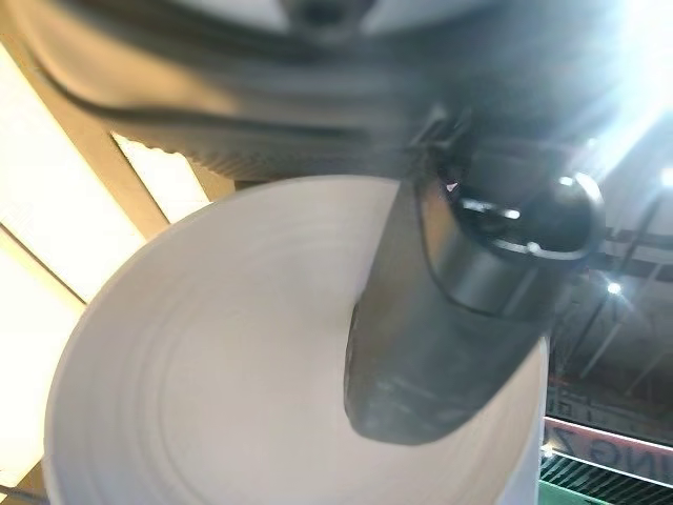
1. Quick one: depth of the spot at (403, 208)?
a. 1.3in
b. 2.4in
b
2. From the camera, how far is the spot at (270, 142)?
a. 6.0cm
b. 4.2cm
a
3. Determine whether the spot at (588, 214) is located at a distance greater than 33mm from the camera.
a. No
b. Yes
b
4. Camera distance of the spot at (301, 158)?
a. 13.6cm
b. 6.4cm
b
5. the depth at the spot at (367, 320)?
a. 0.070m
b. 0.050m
a
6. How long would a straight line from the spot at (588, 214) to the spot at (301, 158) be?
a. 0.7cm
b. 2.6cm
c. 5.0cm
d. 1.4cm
c
